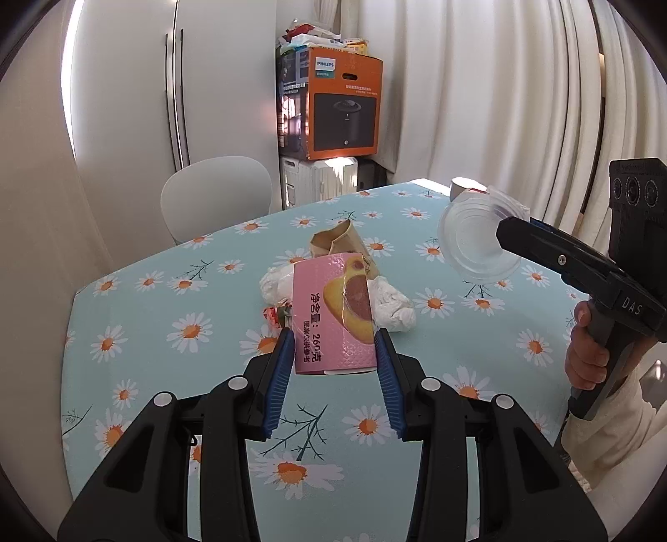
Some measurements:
Question: What depth would a depth sensor at the camera report for the point at (185,159) in centimetres? Roughly is fine. Number only.
Answer: 93

Question: Check which of the point at (332,282) and the point at (214,67) is farther from the camera.
Answer: point at (214,67)

Question: how much farther is the point at (201,275) compared to the point at (239,422)
In centimetres, please. Roughly is fine. Number only.
Answer: 29

Question: Depth reading at the point at (336,485) in centimetres? Roughly is fine. Number only.
Answer: 15

Question: Give the depth of the point at (477,250) relative to the camera. In centimetres, please. Roughly is fine. Number only.
Answer: 14

Question: Give me the direct distance from the point at (332,282) to the point at (214,67). In centimetres, please. Roughly is fine. Number only.
Answer: 121

